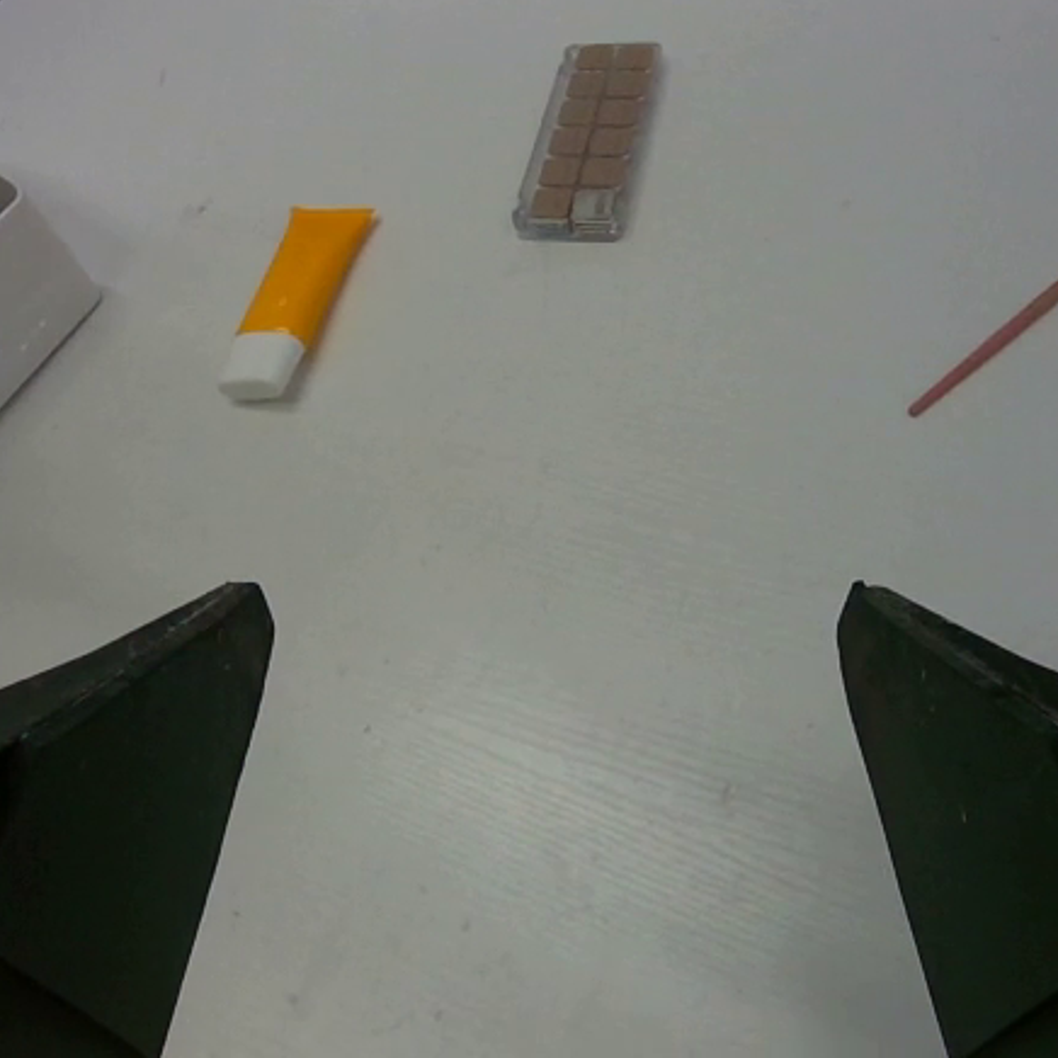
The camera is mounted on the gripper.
The real-world width of the orange tube is close to 3.5cm.
The thin pink stick at pixel column 1000, row 340 and the brown palette at pixel column 590, row 107 sit about 22.7cm from each other.
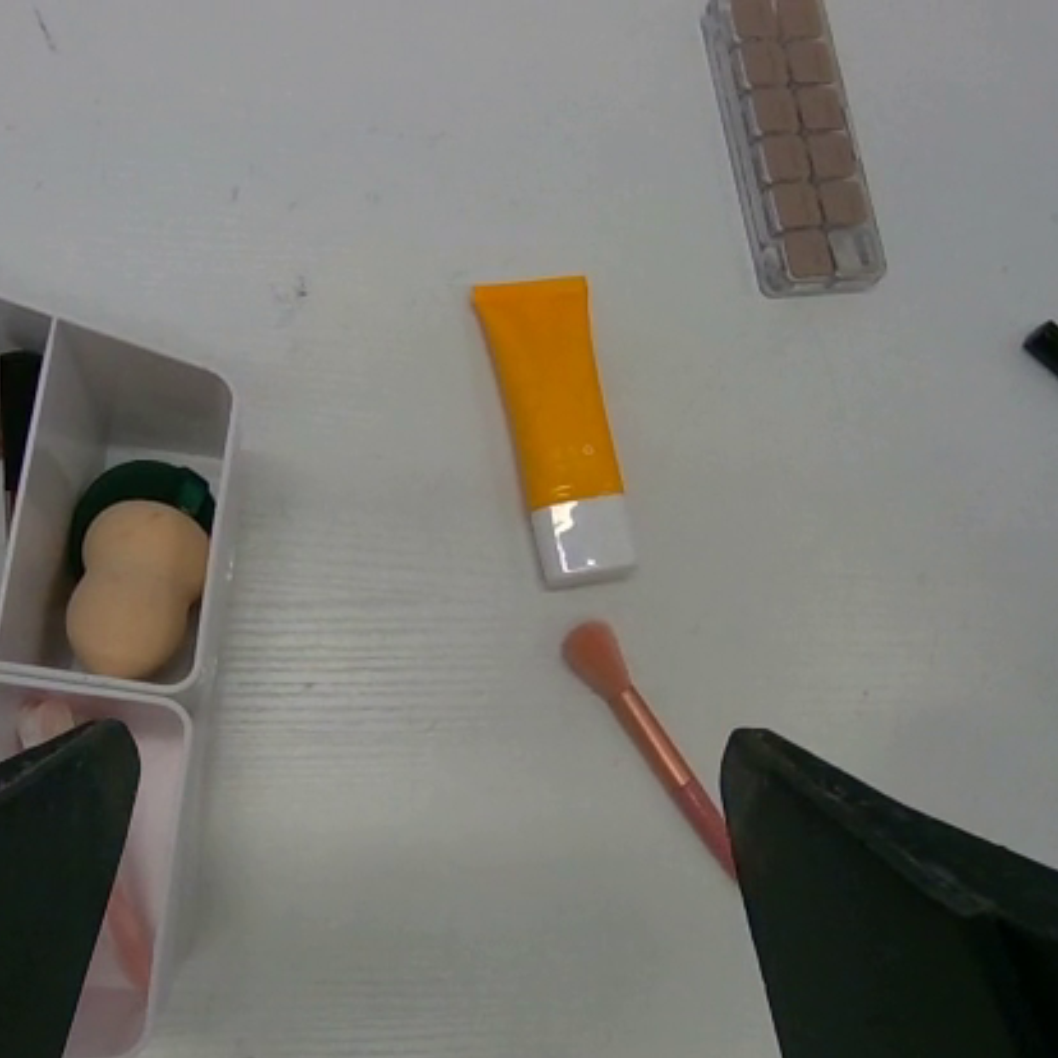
The brown palette at pixel column 796, row 141 and the pink brush at pixel column 655, row 742 sit about 25.0cm from each other.
